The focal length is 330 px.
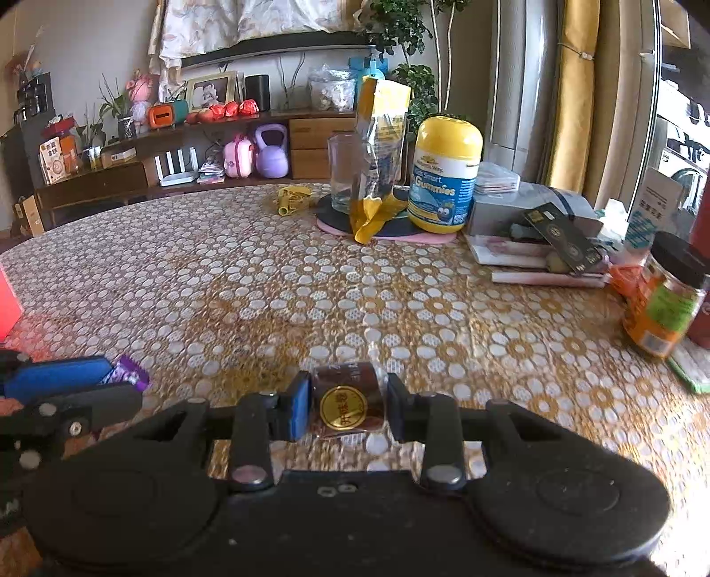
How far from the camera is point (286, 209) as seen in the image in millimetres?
344

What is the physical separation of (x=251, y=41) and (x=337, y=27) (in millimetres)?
423

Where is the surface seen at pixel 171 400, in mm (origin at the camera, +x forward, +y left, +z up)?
(157, 97, -53)

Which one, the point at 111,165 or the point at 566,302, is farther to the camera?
the point at 111,165

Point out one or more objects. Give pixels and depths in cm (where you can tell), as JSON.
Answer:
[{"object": "glass", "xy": [344, 173]}, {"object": "orange jar", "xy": [666, 297]}, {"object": "round gold sticker", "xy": [345, 397], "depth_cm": 11.5}, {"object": "yellow pouch", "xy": [377, 164], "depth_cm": 26.5}]

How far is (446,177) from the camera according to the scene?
0.842 ft

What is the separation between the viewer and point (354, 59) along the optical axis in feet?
4.206

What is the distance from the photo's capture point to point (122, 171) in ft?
4.551

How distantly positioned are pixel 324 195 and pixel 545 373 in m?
0.312

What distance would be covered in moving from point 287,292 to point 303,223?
115 mm

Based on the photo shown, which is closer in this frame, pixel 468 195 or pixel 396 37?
pixel 468 195

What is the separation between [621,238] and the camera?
0.270 meters

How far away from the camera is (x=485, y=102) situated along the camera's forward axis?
1.212m

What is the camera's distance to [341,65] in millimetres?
1317

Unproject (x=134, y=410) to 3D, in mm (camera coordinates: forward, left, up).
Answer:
(109, 87, -44)

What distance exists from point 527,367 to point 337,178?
0.249 metres

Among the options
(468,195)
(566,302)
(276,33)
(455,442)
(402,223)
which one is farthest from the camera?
(276,33)

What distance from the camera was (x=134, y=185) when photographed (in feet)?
4.733
